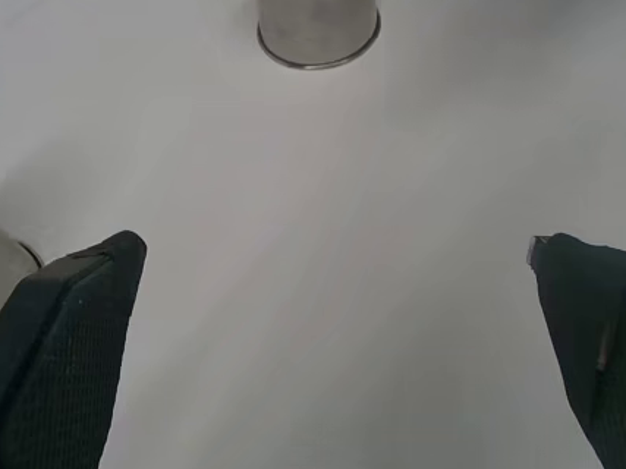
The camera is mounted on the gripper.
**What's the range from the camera to the spot at pixel x=395, y=49? (Unit: centimeters) Use a full sentence.**
From where the picture was taken, the spot at pixel x=395, y=49 is about 26.7cm away.

**What's the front-to-back distance from the spot at pixel x=32, y=365 to the spot at pixel x=35, y=263, relative to the camera? (Unit: centimeters) Use a full sentence.**
The depth offset of the spot at pixel x=35, y=263 relative to the spot at pixel x=32, y=365 is 16.6cm.

**Depth estimate for the spot at pixel x=66, y=287, please. (Unit: centimeters) Use a full sentence.**
The distance from the camera to the spot at pixel x=66, y=287 is 7.2cm.

**Estimate depth: the spot at pixel x=582, y=329. (Unit: centimeters) Use a full sentence.**
The distance between the lens and the spot at pixel x=582, y=329 is 8.5cm.

**Looking at this photo, would you say the spot at pixel x=568, y=260 is nearer to the camera than the spot at pixel x=285, y=220?**
yes

**How distant is the spot at pixel x=66, y=287 from the spot at pixel x=582, y=329? (Unit: centimeters) Use a full sentence.**
From the spot at pixel x=582, y=329 to the spot at pixel x=66, y=287 it is 7.1cm.

